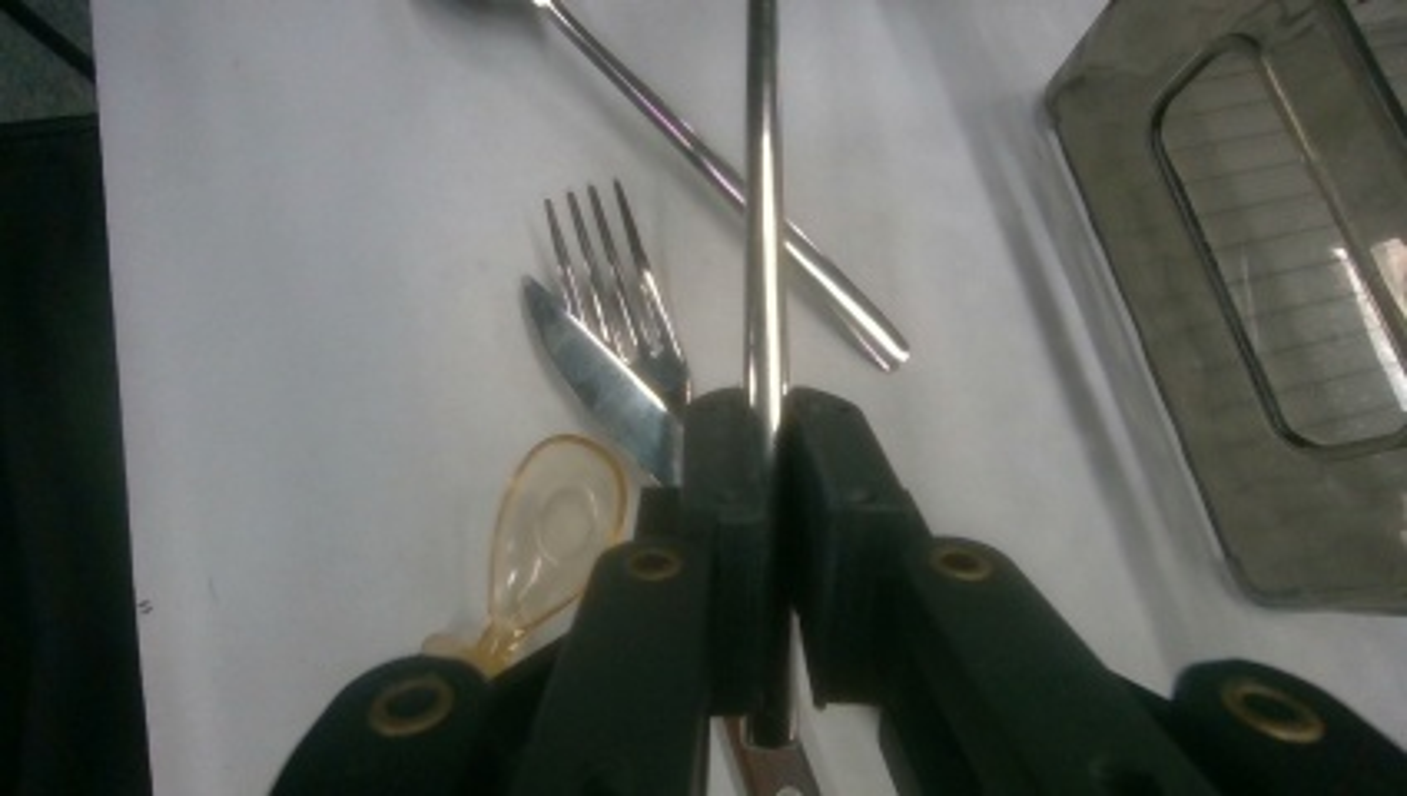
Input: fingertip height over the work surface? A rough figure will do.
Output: 6 cm
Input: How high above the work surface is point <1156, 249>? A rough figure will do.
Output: 2 cm
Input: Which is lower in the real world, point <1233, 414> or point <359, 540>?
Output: Point <359, 540>
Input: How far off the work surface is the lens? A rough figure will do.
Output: 17 cm
